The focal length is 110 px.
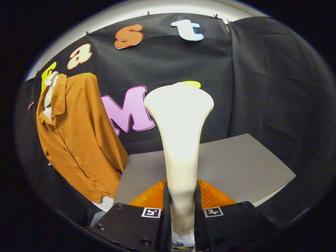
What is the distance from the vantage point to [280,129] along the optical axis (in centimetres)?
43.6

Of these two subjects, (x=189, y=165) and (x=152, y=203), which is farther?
(x=189, y=165)

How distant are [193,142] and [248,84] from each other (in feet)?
2.680

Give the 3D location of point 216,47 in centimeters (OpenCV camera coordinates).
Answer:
(31.2, -65.2, 57.2)

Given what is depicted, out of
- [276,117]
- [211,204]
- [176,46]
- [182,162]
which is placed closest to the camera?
[211,204]

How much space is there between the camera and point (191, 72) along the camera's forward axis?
2.135 ft

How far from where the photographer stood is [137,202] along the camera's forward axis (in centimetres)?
7.7

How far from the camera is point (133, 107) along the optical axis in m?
0.686

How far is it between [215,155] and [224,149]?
44 millimetres

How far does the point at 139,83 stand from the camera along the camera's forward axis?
2.069 ft

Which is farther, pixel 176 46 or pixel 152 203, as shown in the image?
pixel 176 46

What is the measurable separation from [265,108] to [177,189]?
0.775 m

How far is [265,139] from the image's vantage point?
559 mm

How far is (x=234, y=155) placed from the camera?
30.8 cm

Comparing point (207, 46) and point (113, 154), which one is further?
point (207, 46)

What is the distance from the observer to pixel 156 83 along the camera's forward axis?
2.132ft

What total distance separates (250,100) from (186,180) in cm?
82.3

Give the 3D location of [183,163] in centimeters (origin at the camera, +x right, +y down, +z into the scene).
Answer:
(1.4, 4.2, 10.5)

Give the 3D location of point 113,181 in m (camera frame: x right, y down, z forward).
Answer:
(-0.191, 0.208, 0.308)

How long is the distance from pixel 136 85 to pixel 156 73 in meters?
0.143

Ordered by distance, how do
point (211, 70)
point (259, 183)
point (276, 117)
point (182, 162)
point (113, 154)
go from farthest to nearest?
point (211, 70), point (276, 117), point (113, 154), point (259, 183), point (182, 162)

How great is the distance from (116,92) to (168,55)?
15.81 inches

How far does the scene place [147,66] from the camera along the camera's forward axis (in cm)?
59.4
